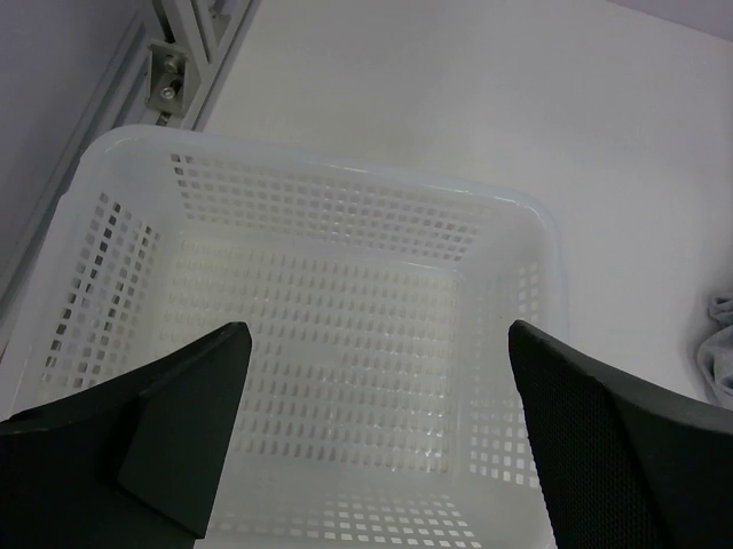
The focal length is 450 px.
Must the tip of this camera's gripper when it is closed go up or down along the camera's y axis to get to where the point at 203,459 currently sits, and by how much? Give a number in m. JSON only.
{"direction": "down", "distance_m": 0.028}

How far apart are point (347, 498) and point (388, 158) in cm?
31.3

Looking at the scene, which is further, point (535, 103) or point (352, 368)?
point (535, 103)

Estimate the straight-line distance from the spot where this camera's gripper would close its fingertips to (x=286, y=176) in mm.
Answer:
217

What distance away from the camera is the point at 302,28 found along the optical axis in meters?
0.487

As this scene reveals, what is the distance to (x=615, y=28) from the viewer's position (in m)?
0.559

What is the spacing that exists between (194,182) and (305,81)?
19.0cm

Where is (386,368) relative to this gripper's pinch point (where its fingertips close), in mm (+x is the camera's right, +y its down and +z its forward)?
(11, 62, 240)

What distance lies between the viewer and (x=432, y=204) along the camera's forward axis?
349 millimetres

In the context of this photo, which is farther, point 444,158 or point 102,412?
point 444,158

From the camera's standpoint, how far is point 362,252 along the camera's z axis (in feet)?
1.340

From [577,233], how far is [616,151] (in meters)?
0.123

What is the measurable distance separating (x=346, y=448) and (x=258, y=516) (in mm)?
100

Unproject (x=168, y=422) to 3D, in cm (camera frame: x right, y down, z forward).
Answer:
(-4.4, 3.2, 9.5)

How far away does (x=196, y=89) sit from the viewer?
39.6 cm

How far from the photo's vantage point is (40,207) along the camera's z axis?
393mm

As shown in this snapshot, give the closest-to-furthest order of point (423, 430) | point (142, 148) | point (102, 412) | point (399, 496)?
point (102, 412) → point (142, 148) → point (399, 496) → point (423, 430)

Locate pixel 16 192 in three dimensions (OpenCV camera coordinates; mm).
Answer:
(-300, -70, 373)

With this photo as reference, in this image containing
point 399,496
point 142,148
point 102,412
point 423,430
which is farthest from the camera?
point 423,430

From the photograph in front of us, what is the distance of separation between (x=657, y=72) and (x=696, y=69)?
0.194 ft

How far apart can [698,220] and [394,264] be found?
1.165 feet

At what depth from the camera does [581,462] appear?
0.096 m

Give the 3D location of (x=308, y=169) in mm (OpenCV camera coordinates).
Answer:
(-47, -78, 329)

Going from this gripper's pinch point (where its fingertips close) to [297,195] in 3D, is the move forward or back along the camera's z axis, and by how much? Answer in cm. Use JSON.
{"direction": "forward", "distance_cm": 20.1}

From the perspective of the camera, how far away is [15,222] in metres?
0.378

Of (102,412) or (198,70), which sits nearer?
(102,412)

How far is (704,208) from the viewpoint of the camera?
0.500 meters
